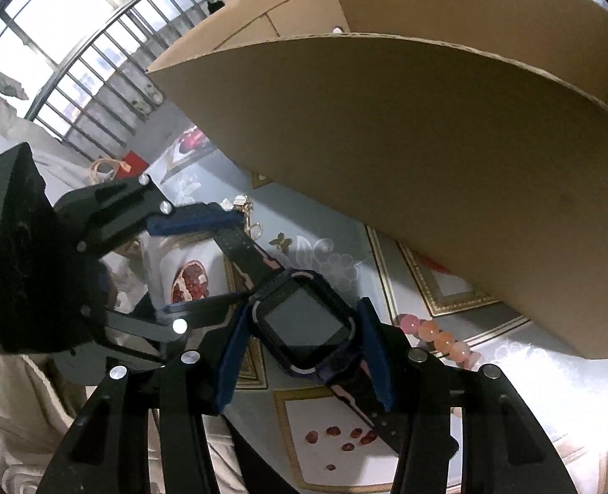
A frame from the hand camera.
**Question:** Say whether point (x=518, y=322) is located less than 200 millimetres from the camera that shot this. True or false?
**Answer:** true

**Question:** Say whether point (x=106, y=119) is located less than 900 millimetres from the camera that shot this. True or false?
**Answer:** false

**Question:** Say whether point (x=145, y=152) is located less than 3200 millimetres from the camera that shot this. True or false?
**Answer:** true

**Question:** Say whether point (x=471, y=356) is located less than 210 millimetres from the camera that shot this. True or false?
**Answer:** true

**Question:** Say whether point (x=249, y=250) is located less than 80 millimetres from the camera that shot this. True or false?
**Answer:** false

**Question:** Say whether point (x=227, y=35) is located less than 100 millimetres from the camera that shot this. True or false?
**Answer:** false

